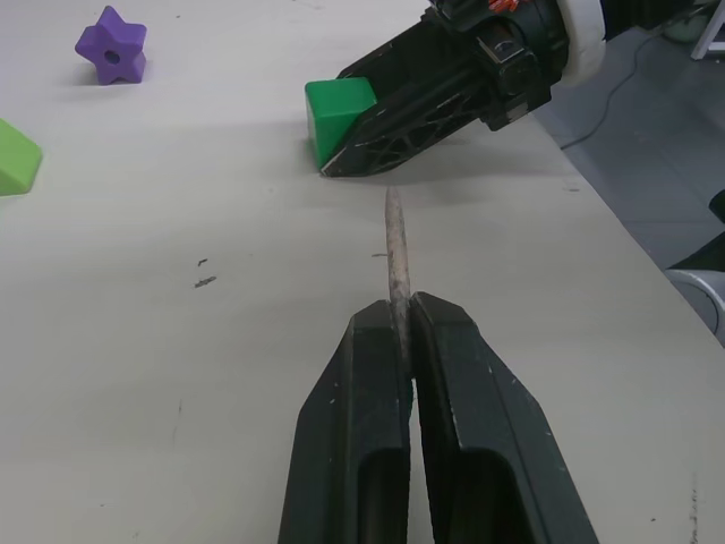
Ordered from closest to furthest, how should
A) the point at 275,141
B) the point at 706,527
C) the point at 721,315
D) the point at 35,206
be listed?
1. the point at 706,527
2. the point at 35,206
3. the point at 275,141
4. the point at 721,315

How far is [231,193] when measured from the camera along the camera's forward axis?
0.622 ft

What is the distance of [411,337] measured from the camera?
90 mm

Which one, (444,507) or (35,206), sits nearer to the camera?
(444,507)

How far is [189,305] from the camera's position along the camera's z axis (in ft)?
0.489

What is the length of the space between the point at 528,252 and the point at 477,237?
20mm

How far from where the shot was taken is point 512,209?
18.9cm

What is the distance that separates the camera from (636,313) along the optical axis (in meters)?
0.154

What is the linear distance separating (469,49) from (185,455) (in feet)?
0.553

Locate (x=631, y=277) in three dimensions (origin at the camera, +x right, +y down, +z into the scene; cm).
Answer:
(10.1, 0.2, 16.5)

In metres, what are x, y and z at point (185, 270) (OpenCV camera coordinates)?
(-0.063, 0.000, 0.160)

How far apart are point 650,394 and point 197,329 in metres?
0.141

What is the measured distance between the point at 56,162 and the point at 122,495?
0.530 ft

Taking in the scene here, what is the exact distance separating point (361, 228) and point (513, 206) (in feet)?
0.218

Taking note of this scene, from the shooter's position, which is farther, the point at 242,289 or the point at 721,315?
the point at 721,315

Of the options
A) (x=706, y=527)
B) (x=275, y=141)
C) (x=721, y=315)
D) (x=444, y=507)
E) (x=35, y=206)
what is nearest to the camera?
(x=444, y=507)

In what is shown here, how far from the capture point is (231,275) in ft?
0.520

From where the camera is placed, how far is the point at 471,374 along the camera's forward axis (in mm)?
69

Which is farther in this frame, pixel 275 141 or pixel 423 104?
pixel 275 141

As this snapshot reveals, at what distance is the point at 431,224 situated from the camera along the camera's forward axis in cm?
18.0

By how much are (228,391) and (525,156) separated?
17.1cm

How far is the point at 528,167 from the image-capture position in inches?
8.26

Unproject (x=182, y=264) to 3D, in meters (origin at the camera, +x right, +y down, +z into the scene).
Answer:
(-0.064, -0.002, 0.161)
